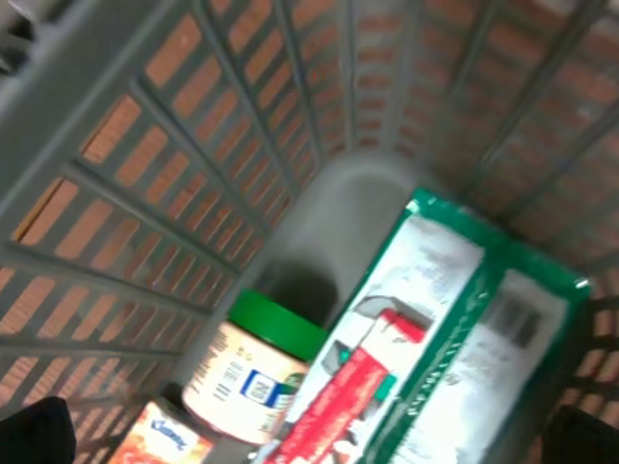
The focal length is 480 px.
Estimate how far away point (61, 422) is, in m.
0.092
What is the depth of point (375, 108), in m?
0.308
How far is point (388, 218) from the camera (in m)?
0.361
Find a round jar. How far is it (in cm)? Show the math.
Position in the image: (243, 384)
Edge pixels: (218, 431), (286, 309)
Size in the image = sqrt((286 - 218)**2 + (431 - 309)**2) = 140 px
Real size ~ 8.3 cm
Depth = focal length * real size / size in the image = 480 * 8.3 / 140 = 28.5 cm
